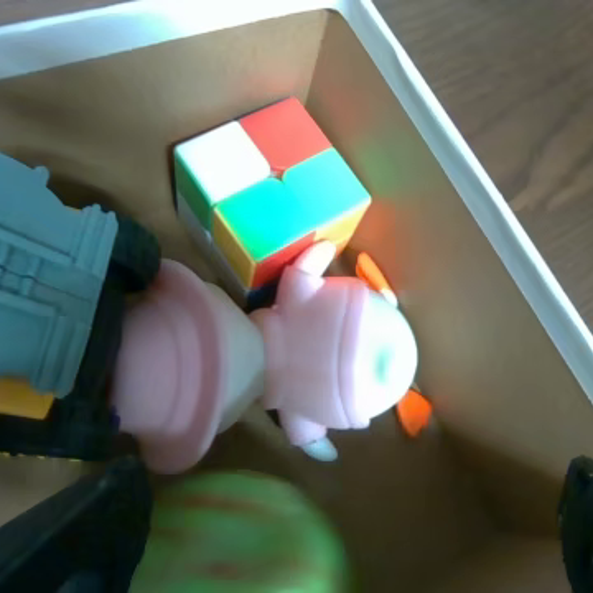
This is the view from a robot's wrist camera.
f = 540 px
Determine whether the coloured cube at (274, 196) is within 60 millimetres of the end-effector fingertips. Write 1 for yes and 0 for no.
0
